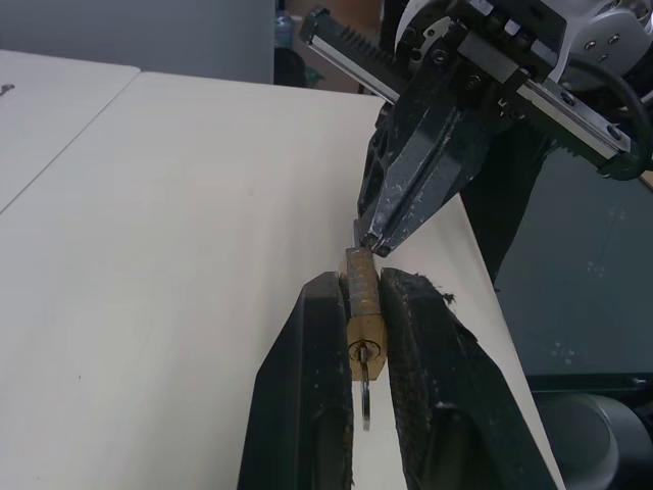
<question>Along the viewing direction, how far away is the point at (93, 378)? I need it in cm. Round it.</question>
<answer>22 centimeters</answer>
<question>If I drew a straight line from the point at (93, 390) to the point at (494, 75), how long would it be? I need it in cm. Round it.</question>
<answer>24 centimeters</answer>
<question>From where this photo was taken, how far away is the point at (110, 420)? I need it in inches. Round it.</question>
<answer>8 inches</answer>
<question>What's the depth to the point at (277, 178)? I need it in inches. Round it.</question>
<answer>15 inches</answer>
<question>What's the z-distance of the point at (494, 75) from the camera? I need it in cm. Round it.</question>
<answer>13 centimeters</answer>
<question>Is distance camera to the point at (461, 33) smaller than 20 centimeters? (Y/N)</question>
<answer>Y</answer>
